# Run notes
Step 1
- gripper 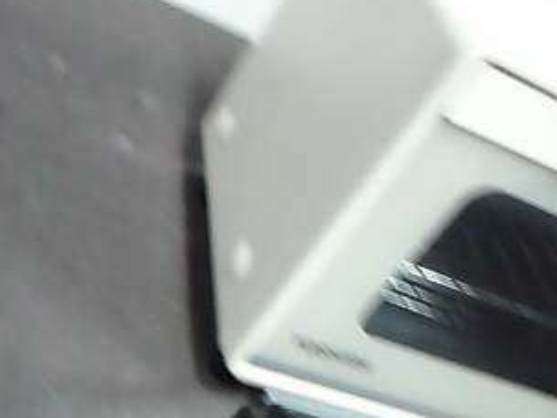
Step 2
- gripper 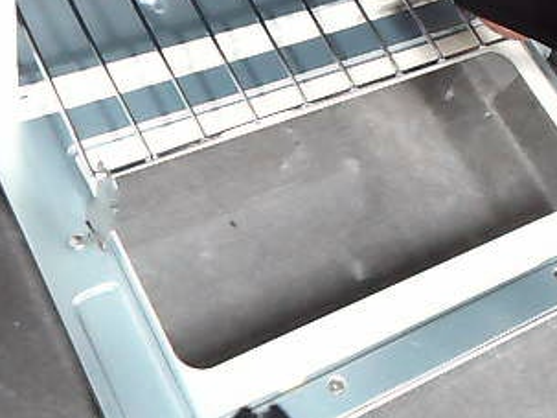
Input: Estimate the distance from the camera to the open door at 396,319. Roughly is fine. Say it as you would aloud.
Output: Thirty-four centimetres.
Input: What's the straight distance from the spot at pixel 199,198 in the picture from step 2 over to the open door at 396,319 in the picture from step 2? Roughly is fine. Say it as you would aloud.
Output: Eleven centimetres.
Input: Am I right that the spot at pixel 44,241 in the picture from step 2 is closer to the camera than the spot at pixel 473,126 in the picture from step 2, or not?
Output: Yep.
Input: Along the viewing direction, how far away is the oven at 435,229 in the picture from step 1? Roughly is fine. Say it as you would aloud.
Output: Thirty-three centimetres.
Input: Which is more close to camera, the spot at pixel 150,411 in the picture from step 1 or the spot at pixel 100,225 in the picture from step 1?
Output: The spot at pixel 150,411 in the picture from step 1.
